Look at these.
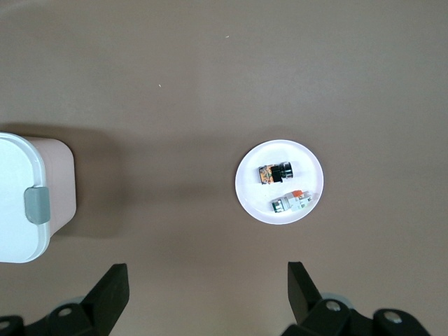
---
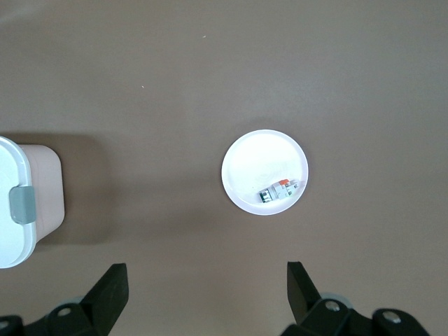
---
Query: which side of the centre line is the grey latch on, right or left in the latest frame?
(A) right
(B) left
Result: B
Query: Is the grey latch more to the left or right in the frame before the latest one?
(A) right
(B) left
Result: B
